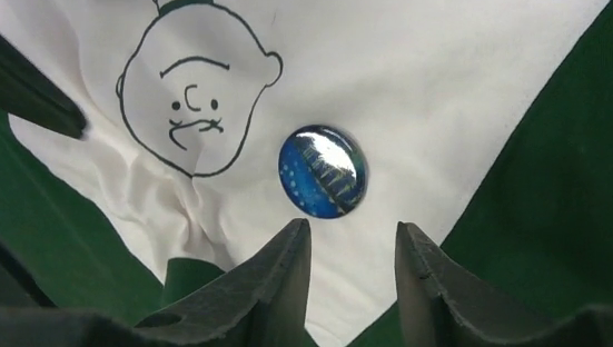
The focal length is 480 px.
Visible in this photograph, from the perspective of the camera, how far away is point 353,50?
201 mm

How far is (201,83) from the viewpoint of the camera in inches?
10.09

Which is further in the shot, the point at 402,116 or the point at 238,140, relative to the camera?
the point at 238,140

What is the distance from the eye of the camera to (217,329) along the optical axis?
67mm

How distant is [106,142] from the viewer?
31.1 cm

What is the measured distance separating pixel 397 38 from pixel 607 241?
0.108 metres

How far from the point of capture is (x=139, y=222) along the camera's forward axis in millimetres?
307

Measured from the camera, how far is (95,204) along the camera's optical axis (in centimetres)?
33.4

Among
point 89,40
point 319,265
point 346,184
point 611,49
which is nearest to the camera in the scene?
point 611,49

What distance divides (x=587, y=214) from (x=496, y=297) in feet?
0.330

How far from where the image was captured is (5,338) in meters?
0.034

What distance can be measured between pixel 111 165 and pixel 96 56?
6.5cm

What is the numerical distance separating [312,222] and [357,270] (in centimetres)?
3.2

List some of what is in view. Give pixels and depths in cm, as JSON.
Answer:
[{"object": "garment", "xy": [472, 28], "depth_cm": 17.0}, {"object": "glossy round blue brooch", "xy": [324, 171], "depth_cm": 22.0}]

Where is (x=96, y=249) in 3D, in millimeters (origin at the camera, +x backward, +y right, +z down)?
(-346, -142, 52)

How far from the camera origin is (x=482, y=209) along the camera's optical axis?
0.182m

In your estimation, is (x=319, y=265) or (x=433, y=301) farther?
(x=319, y=265)

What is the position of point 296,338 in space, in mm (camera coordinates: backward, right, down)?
(-111, -2, 38)
